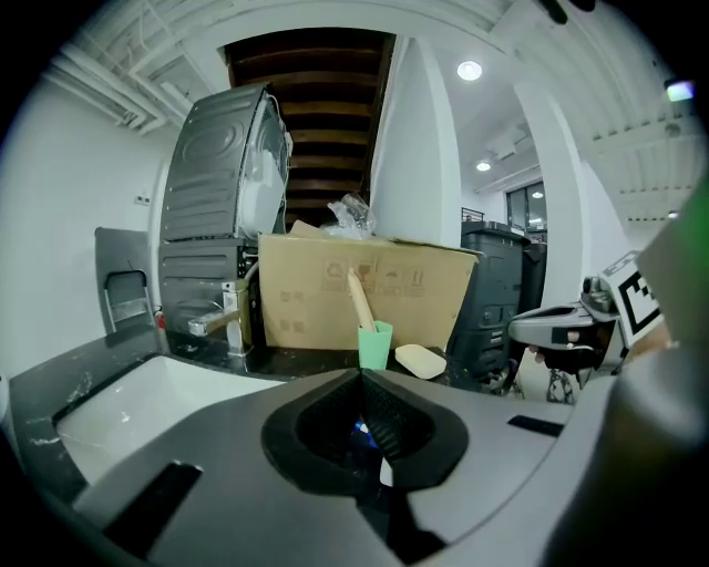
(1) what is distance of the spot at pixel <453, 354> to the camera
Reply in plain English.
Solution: Its depth is about 81.3 cm.
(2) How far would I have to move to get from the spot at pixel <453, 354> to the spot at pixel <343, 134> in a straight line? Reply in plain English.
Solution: Best guess: 198.2 cm.
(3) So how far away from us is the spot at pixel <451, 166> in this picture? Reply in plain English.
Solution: The camera is 54.9 cm from the spot at pixel <451, 166>.
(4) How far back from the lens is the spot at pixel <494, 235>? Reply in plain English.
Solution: Roughly 70.2 cm from the viewpoint.
